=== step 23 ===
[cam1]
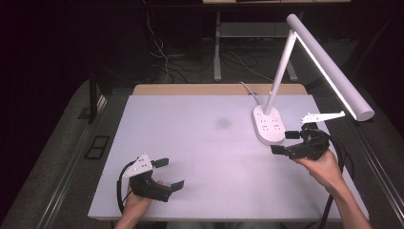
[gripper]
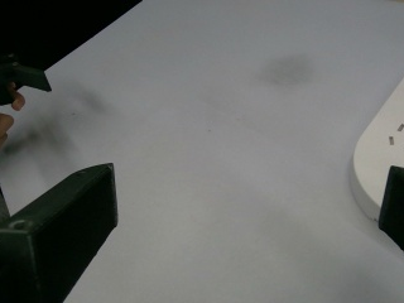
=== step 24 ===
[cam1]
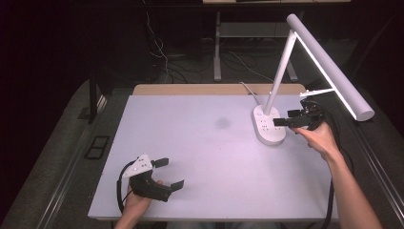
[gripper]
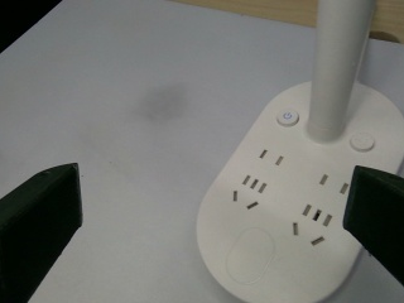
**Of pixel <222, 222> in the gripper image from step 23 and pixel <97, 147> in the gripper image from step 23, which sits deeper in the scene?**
pixel <97, 147> in the gripper image from step 23

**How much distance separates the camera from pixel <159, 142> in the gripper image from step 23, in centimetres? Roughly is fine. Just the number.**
32

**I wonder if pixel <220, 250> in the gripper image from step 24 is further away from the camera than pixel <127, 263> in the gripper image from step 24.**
No

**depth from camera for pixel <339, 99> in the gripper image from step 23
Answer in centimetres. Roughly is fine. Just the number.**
26

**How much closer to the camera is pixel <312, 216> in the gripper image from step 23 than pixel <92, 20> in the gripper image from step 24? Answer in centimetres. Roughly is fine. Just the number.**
23

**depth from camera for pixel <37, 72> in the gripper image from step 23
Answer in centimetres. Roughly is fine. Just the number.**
33

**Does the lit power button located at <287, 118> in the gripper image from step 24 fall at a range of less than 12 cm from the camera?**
No

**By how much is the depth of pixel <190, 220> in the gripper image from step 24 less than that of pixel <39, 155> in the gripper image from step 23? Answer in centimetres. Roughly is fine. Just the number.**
17

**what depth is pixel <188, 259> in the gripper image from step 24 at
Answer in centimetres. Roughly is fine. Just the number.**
21

